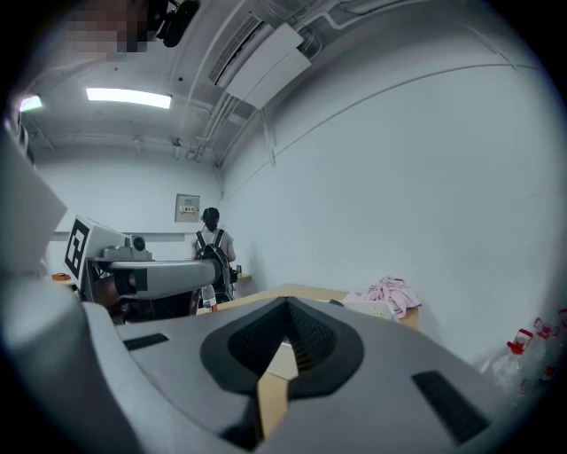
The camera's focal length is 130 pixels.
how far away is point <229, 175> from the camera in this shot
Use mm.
Roughly 2598 mm.
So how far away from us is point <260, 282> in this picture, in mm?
1689 mm.
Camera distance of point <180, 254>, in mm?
That's 2192 mm.
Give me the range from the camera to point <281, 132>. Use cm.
Depth: 144.8 cm.
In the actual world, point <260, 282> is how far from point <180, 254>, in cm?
179.1 cm
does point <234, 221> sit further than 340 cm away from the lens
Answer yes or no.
no
